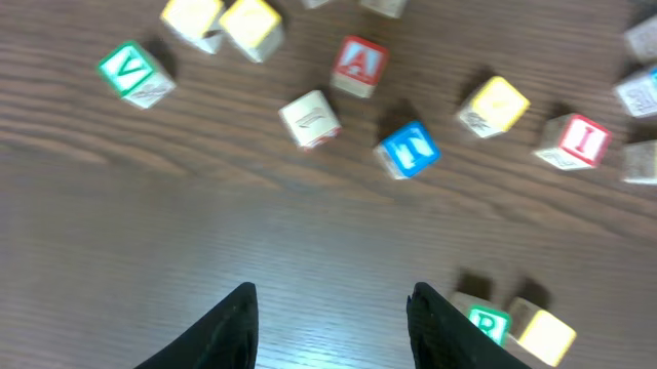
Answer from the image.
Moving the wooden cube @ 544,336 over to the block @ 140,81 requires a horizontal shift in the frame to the left.
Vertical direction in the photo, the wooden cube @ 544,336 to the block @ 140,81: up.
